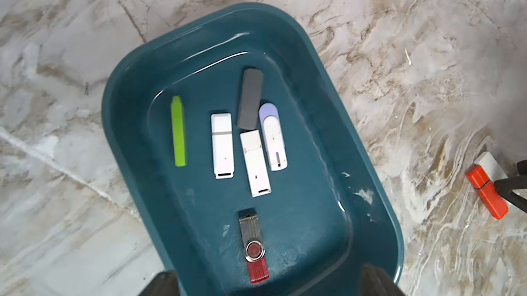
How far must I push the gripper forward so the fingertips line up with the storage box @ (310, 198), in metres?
0.153 metres

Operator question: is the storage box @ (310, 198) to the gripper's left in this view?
Nope

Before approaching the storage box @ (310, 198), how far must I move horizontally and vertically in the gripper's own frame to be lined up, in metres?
Right by 0.037 metres and down by 0.105 metres

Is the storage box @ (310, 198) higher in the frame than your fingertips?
Yep

